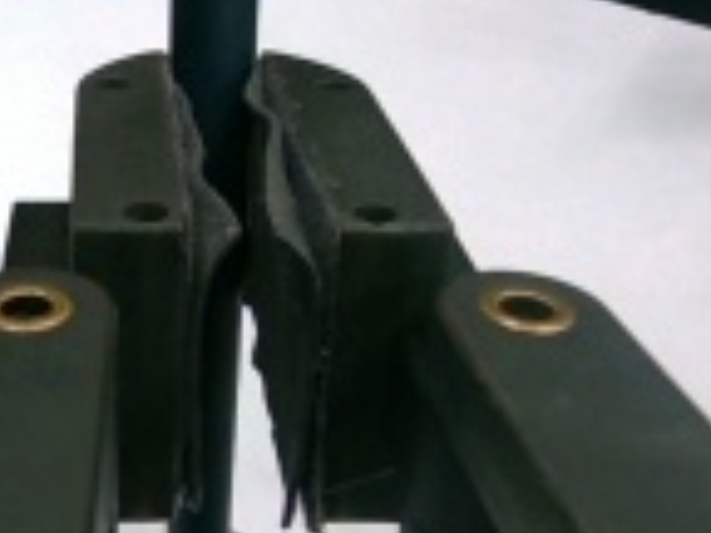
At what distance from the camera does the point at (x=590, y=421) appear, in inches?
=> ~2.7 in
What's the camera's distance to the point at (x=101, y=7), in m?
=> ~0.452 m
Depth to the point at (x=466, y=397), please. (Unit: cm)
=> ~7.5 cm
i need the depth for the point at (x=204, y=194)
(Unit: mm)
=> ~100 mm
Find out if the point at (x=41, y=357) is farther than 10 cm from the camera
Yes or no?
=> No
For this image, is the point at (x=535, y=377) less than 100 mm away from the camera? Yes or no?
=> Yes
